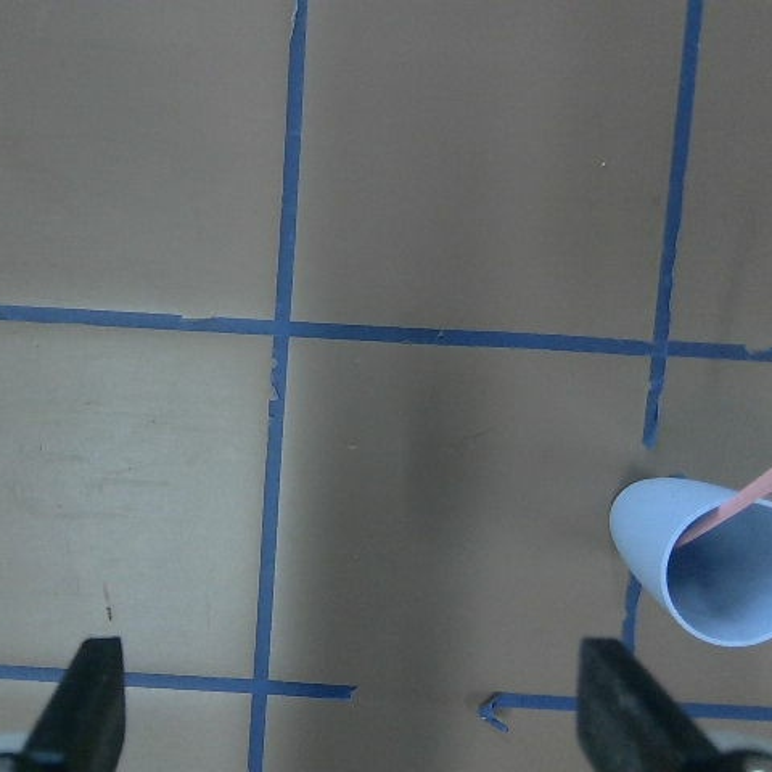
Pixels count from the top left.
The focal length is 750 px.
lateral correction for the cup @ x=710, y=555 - right
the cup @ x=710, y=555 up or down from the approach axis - down
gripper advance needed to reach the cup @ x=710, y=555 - 29.5 centimeters
